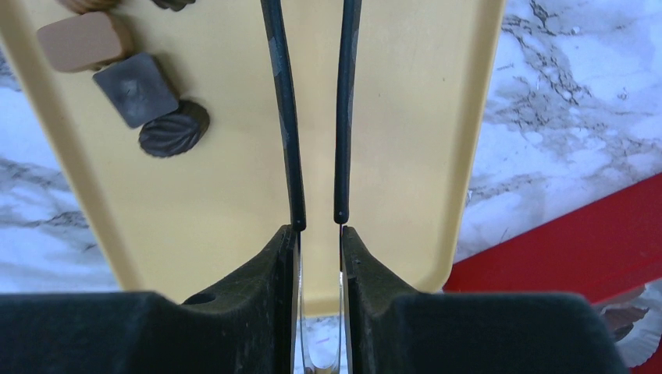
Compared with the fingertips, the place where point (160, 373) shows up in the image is lower.
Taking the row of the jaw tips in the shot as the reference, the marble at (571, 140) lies above it.
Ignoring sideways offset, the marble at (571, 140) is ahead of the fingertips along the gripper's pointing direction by 7.9 cm.
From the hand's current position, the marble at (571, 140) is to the right.
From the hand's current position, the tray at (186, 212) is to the left.
